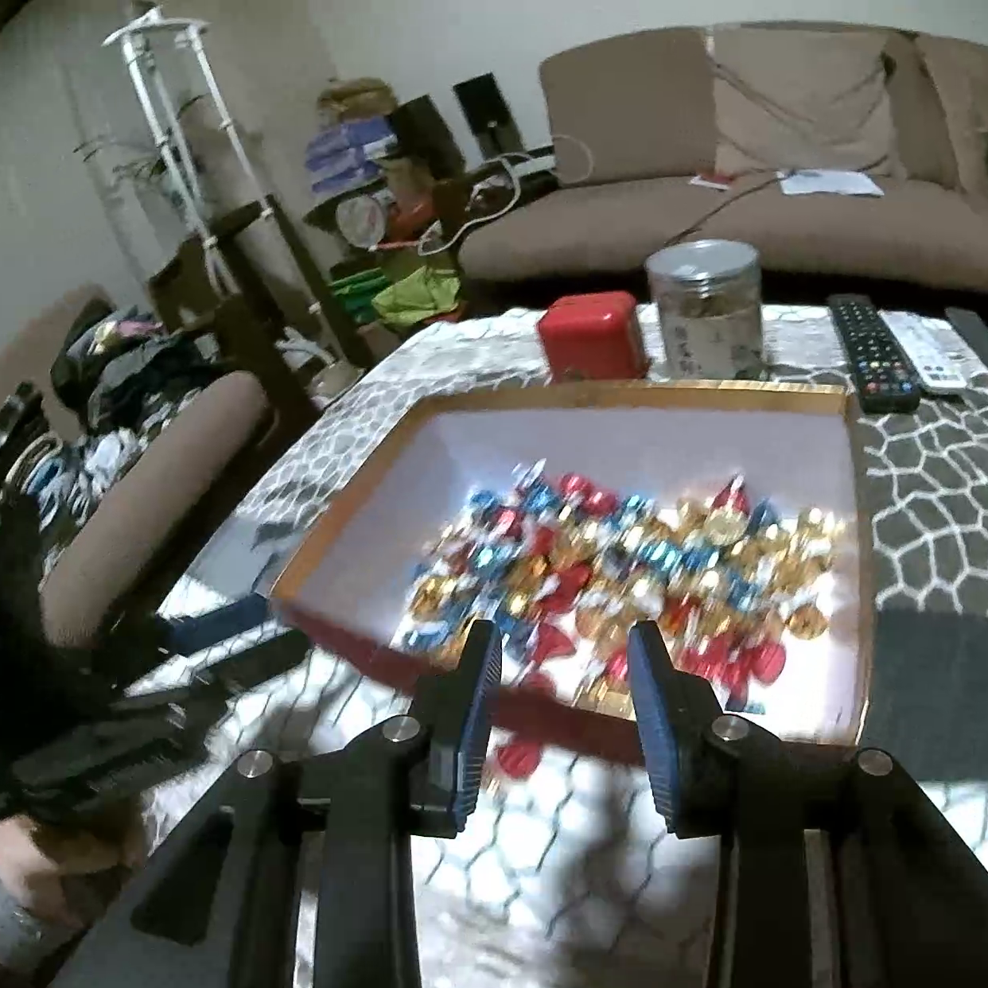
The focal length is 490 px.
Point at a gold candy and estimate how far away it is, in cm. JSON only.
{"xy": [807, 623], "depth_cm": 21.3}
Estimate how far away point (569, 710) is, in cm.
14.2
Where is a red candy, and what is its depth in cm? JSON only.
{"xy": [515, 756], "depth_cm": 22.0}
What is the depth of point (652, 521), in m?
0.277
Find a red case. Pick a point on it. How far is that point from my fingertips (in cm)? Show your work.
Where the fingertips would meet: pixel (562, 648), depth ≈ 12.9 cm
Red case: pixel (591, 336), depth ≈ 36.9 cm
Forward = object depth − fingertip depth = 36.9 − 12.9 = 24.0 cm
Right of the fingertips ≈ 2.5 cm
Down from the fingertips ≈ -17.6 cm
Straight-line distance = √(forward² + right² + down²) = √(24.0² + 2.5² + (-17.6)²) = 29.9 cm
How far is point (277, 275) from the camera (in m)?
1.291
